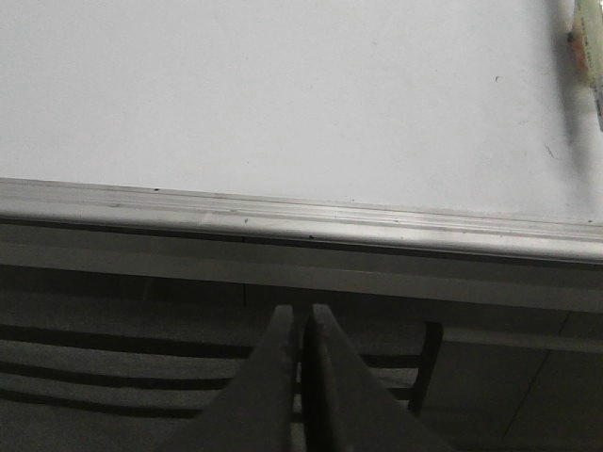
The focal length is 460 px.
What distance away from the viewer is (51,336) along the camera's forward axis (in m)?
0.34

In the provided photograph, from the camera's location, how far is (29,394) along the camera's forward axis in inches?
15.45

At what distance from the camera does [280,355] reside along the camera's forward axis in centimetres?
8.7

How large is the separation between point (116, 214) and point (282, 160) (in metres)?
0.09

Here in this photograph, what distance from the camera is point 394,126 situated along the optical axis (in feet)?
0.79

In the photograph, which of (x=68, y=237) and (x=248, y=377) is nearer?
(x=248, y=377)

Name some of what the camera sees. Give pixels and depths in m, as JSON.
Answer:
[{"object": "rail", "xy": [301, 220], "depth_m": 0.237}]

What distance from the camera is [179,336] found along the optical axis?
337 mm

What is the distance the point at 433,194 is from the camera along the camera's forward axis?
239 millimetres

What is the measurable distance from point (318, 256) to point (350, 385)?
16.8 centimetres

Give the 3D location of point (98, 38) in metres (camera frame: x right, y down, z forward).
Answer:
(-0.106, -0.088, 0.244)

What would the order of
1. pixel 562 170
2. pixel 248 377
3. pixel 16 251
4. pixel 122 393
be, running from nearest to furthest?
1. pixel 248 377
2. pixel 562 170
3. pixel 16 251
4. pixel 122 393

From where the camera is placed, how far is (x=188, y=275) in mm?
269

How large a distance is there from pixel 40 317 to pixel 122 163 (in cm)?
16.4

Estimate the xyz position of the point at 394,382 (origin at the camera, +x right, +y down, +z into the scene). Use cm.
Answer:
(7.1, 13.6, 36.2)

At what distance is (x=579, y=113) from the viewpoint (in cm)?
23.7

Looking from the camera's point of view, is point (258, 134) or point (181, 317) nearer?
point (258, 134)

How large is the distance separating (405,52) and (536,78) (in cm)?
6.7
